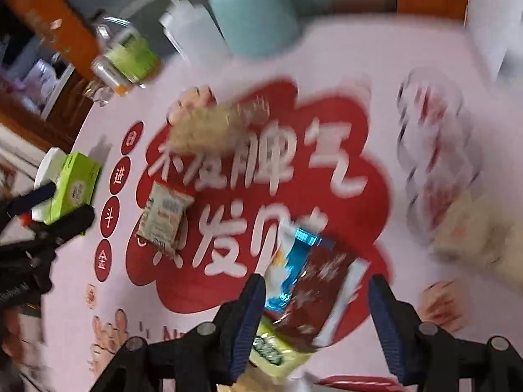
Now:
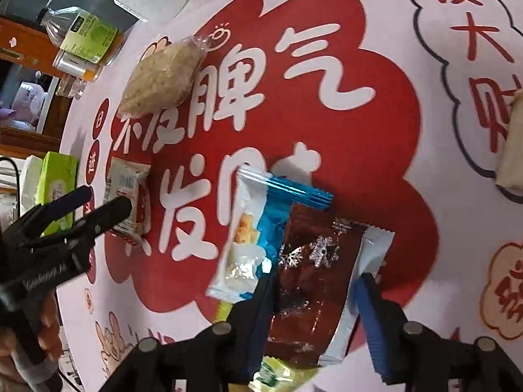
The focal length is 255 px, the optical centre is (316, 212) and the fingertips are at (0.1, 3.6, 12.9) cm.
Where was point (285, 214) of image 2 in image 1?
[307, 250]
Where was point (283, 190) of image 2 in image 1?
[304, 237]
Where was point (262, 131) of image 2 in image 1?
[290, 196]
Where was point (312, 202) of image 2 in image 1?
[321, 247]
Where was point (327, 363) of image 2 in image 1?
[318, 347]
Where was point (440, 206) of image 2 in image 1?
[397, 257]
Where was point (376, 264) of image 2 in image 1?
[355, 287]
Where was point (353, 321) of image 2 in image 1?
[338, 320]
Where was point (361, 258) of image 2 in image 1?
[347, 282]
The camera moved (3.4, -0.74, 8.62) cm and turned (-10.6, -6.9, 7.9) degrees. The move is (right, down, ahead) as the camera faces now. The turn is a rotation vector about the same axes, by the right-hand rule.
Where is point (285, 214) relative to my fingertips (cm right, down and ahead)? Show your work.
In image 1: (307, 250)
Lens distortion: small
Without the rotation = (307, 250) rotated by (10.6, 6.9, -7.9) degrees = (340, 201)
Shift in x = 340 - 285 = 55 px
Pixels from centre = 340 - 316 = 24 px
Depth = (focal length * move right - pixels from centre * move ahead) / shift = (255 * 3.4 - 24 * 8.62) / 55 = (867 - 206.88) / 55 = 660.12 / 55 = 12.0 cm
Right of the camera = (x - centre x) * depth / focal length = (285 - 316) * 12.0 / 255 = -1.5 cm
Down from the camera = (y - centre y) * depth / focal length = (214 - 212) * 12.0 / 255 = 0.1 cm
From the fingertips = (right, down, depth) - fingertips = (-1.5, 0.1, 12.0) - (0.1, 3.6, 12.9) = (-1.6, -3.5, -0.9) cm
Between the fingers? no
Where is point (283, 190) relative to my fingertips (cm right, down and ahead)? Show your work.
In image 1: (304, 237)
Lens distortion: small
Without the rotation = (304, 237) rotated by (10.6, 6.9, -7.9) degrees = (335, 189)
Shift in x = 335 - 283 = 52 px
Pixels from centre = 335 - 316 = 19 px
Depth = (focal length * move right - pixels from centre * move ahead) / shift = (255 * 3.4 - 19 * 8.62) / 52 = (867 - 163.78) / 52 = 703.22 / 52 = 13.5 cm
Right of the camera = (x - centre x) * depth / focal length = (283 - 316) * 13.5 / 255 = -1.7 cm
Down from the camera = (y - centre y) * depth / focal length = (190 - 212) * 13.5 / 255 = -1.2 cm
From the fingertips = (right, down, depth) - fingertips = (-1.7, -1.2, 13.5) - (0.1, 3.6, 12.9) = (-1.8, -4.8, 0.6) cm
Between the fingers? no
